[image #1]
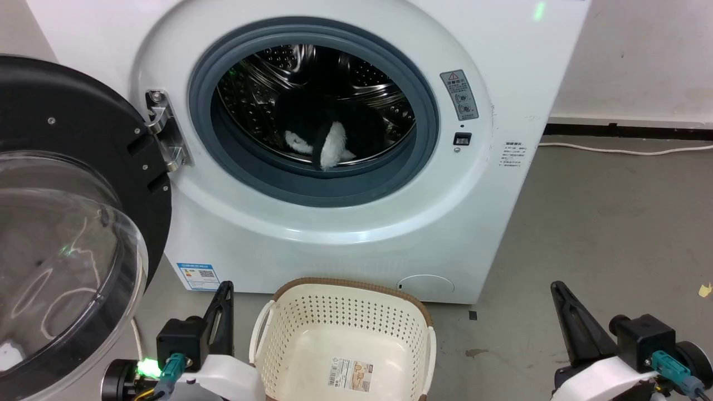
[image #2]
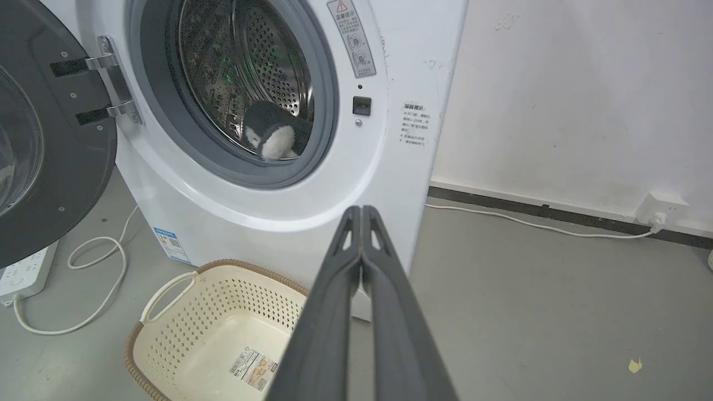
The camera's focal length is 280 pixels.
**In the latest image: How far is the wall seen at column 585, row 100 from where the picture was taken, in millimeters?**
~690 millimeters

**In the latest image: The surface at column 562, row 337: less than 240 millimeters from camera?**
No

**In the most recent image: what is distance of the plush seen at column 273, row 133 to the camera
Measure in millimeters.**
~535 millimeters

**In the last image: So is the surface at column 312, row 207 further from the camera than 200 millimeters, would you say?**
Yes

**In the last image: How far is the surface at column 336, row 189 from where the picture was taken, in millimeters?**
~423 millimeters

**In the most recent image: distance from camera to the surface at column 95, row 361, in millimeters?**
~536 millimeters

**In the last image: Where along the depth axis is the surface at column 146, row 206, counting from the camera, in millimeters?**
~604 millimeters

